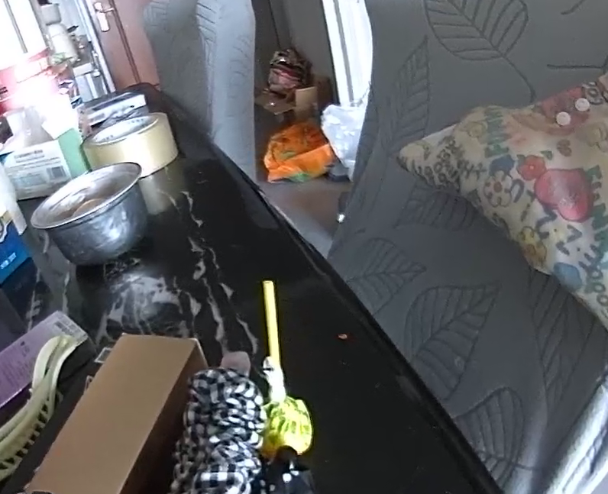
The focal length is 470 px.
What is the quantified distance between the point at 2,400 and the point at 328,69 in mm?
2139

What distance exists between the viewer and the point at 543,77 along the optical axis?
1.081 feet

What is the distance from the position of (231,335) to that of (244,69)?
18.72 inches

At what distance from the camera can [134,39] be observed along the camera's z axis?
3479 mm

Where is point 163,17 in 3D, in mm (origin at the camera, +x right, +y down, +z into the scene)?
(-245, -467, 821)

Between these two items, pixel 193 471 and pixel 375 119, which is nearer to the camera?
pixel 193 471

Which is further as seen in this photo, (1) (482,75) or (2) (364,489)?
(1) (482,75)

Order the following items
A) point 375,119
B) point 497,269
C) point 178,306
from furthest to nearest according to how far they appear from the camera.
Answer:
1. point 375,119
2. point 497,269
3. point 178,306

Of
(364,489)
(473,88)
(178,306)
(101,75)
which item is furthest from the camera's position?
(101,75)

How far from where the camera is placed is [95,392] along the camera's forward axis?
18.9 centimetres

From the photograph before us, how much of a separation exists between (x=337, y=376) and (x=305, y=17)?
7.416ft

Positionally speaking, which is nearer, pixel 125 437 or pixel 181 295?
pixel 125 437

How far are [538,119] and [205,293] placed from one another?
0.814ft

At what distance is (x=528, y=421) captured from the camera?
309 millimetres

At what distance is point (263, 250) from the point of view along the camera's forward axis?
1.099ft

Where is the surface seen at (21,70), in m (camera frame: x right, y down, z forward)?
(-0.330, -0.244, 0.485)

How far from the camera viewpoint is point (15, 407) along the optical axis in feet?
0.73

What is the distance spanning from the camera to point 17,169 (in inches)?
19.37

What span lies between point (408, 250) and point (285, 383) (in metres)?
0.26

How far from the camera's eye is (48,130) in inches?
18.40

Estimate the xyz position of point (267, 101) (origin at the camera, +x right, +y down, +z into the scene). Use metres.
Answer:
(-0.171, -0.804, 2.490)

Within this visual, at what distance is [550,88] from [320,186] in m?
1.71

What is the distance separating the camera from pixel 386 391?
8.65 inches
